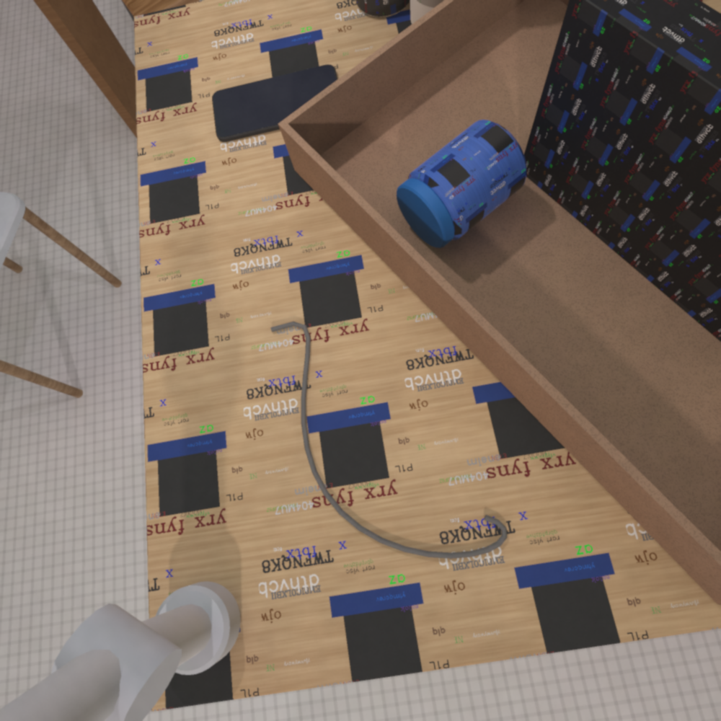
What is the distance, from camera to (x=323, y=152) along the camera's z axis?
0.60m

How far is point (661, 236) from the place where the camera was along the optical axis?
0.45 meters

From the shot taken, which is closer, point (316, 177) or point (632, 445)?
point (632, 445)

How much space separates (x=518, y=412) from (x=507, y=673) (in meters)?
1.05

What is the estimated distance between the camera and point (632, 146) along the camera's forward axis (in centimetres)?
41.5

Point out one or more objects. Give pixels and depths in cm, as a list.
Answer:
- phone [266,102]: 62.2 cm

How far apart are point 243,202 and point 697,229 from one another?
18.11 inches

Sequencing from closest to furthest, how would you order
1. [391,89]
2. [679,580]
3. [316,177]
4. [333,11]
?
[679,580], [316,177], [391,89], [333,11]

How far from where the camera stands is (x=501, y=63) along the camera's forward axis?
60.7cm

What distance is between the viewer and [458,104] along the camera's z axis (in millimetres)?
596

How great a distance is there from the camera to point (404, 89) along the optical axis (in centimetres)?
60.6

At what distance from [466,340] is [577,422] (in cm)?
13.6

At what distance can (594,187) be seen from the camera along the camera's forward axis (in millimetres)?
482

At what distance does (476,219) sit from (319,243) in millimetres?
174

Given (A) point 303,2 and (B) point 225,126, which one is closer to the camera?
(B) point 225,126

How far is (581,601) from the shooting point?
17.12 inches

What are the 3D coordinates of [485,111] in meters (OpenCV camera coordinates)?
(0.147, -0.292, 0.589)

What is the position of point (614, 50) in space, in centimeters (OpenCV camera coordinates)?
(18.8, -22.9, 37.1)
